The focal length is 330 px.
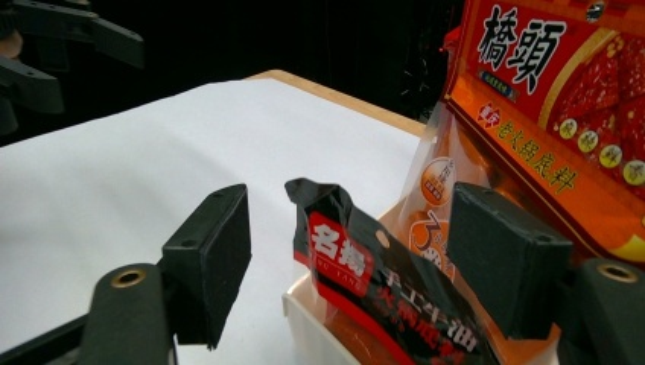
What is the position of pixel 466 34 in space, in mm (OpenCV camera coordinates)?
(99, -102, 226)

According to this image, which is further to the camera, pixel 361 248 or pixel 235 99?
pixel 235 99

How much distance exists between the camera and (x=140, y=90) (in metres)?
1.162

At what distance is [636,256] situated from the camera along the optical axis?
0.113m

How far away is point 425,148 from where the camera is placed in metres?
0.256

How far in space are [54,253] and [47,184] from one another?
129mm

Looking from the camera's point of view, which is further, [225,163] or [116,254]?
[225,163]

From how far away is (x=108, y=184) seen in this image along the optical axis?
0.407m

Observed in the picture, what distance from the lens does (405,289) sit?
5.47 inches

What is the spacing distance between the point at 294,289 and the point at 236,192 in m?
0.156

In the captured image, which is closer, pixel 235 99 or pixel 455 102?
pixel 455 102

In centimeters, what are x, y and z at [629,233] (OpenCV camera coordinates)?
(10.8, 1.8, 11.5)

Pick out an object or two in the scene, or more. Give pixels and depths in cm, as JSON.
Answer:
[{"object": "black-and-red packet", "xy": [365, 274], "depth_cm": 15.1}]

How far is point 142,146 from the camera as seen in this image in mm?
475

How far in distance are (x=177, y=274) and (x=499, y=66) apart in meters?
0.206

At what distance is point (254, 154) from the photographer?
463 millimetres

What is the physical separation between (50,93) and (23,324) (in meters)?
0.196

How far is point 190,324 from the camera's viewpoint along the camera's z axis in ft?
0.223
